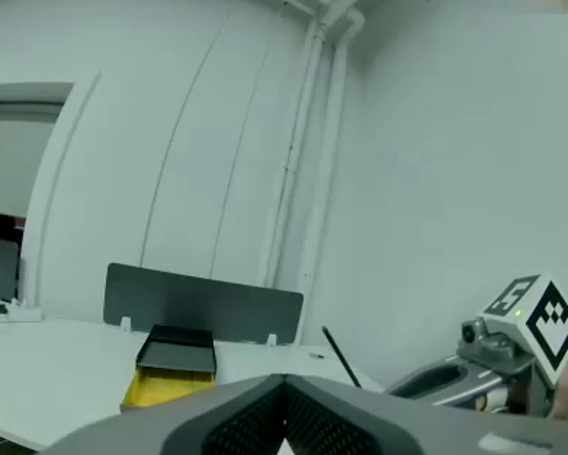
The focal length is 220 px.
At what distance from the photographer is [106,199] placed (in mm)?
787

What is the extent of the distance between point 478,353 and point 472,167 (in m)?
0.857

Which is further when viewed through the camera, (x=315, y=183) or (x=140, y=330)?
(x=315, y=183)

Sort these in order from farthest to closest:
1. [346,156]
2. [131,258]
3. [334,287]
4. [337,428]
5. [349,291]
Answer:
[346,156] → [334,287] → [349,291] → [131,258] → [337,428]

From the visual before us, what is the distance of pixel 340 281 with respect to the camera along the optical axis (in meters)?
1.120

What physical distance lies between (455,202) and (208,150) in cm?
106.1

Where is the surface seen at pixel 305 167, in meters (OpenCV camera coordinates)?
(0.115, -0.320, 1.171)

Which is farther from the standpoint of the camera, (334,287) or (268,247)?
(334,287)

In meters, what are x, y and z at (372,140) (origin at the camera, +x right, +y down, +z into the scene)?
(0.517, -0.527, 1.239)

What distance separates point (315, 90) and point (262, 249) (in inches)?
40.72

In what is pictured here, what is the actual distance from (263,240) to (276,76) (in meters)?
0.962

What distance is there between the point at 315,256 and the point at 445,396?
93.1 centimetres

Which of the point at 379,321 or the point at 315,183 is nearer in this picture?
the point at 379,321

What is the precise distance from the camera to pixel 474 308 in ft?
1.790

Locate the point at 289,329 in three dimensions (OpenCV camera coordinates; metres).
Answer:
(0.027, 0.451, 0.905)

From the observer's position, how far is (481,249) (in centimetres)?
59.3

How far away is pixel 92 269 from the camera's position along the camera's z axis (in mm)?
726

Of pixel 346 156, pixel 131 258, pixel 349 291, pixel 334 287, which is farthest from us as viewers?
pixel 346 156

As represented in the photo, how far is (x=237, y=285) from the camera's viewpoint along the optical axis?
83.7 cm

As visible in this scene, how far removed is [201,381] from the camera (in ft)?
1.550

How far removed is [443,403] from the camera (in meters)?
0.104

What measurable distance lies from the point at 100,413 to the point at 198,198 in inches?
33.17

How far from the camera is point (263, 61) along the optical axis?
3.807 ft
